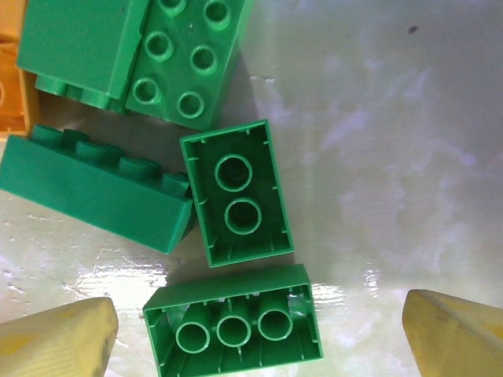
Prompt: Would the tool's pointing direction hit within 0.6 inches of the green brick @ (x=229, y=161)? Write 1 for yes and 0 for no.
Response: 0

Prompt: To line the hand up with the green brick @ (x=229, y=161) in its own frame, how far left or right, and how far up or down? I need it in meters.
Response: left 0.011 meters / up 0.033 meters

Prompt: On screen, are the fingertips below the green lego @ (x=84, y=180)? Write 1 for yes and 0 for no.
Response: 1

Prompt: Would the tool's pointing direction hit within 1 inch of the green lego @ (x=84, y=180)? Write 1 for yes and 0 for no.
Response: 0

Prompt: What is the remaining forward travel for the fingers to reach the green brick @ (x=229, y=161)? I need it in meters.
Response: 0.039 meters

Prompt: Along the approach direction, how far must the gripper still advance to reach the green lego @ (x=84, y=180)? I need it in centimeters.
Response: 2.3 centimeters

